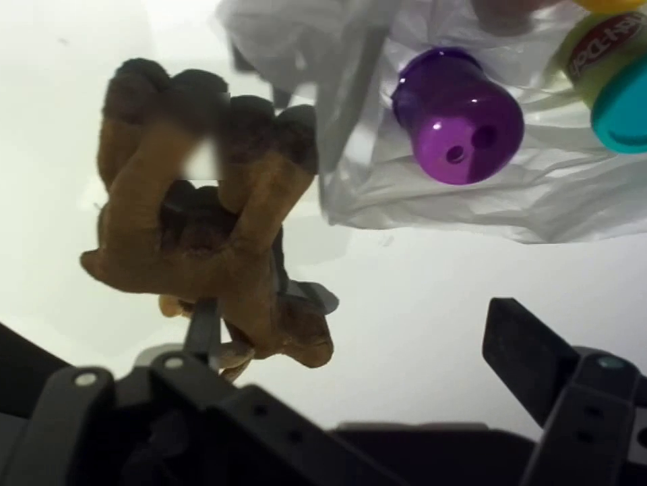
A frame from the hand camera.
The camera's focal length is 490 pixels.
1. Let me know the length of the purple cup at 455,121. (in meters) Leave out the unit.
0.067
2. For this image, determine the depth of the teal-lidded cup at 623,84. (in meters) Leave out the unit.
0.203
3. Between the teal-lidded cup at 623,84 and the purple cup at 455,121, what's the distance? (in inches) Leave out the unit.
2.7
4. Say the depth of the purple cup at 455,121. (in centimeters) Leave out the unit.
20.8
